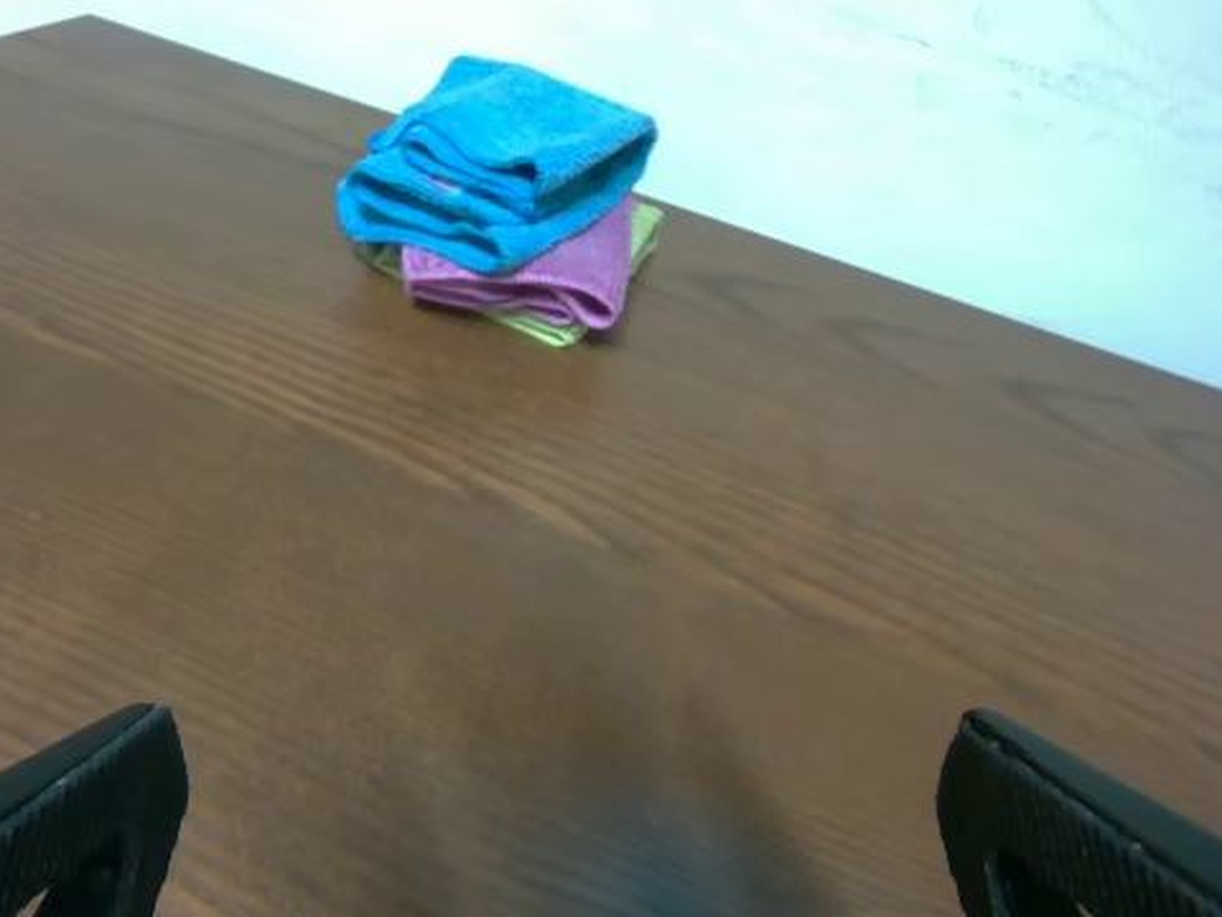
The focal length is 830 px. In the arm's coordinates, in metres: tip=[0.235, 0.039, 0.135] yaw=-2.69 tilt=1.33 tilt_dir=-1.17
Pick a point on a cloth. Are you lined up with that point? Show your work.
Cloth: pixel (495, 156)
Going straight down, the gripper lands: below the picture
Offset right in the picture ≈ -0.016 m
Offset up in the picture ≈ 0.342 m
Picture right, in the arm's axes = (cos(yaw), sin(yaw)) = (cos(-2.69), sin(-2.69)) = (-0.900, -0.436)
Picture up, in the arm's axes = (-sin(yaw), cos(yaw)) = (0.436, -0.900)
Move = offset right * picture right + offset up * picture up = -0.016 * (-0.900, -0.436) + 0.342 * (0.436, -0.900) = (0.164, -0.301) m
Target = tip + move = (0.235, 0.039) + (0.164, -0.301) = (0.399, -0.262) m
Distance to move = sqrt(0.164^2 + (-0.301)^2) = 0.343 m
Lined up (within 0.02 m)? 0.343 >= 0.02, so no
